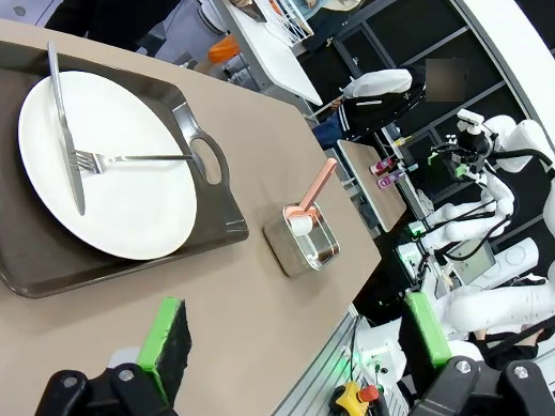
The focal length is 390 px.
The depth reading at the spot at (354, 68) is 4250 mm.
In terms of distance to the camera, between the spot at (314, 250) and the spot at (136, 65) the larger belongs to the spot at (314, 250).
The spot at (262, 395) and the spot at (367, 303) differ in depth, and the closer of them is the spot at (262, 395).
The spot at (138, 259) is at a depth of 375 mm.
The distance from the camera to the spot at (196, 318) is 442 mm.
